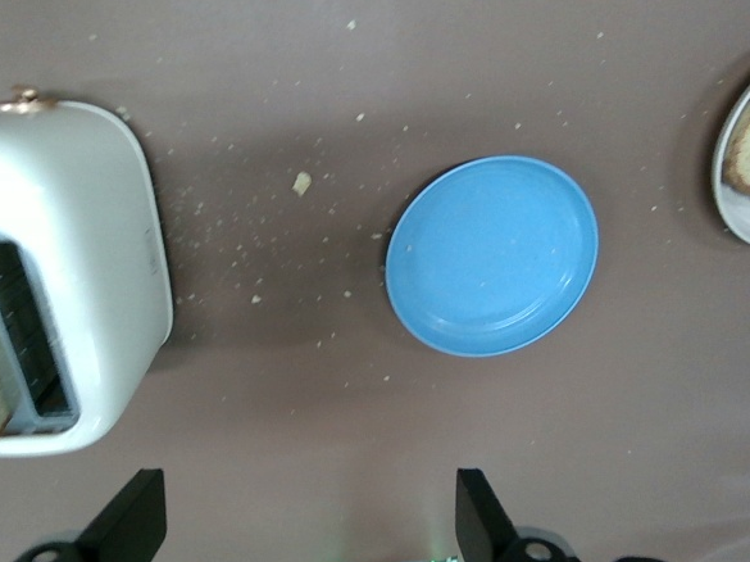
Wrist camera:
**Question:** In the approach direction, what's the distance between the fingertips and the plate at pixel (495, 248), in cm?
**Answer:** 31.3 cm

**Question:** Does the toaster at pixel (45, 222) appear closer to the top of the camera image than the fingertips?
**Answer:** yes

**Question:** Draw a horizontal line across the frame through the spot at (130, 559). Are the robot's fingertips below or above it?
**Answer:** above

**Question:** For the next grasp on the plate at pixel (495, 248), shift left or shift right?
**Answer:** right

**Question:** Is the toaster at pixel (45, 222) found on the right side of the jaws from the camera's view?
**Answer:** no

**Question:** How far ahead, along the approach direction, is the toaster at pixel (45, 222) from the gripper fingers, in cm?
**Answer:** 12.5 cm

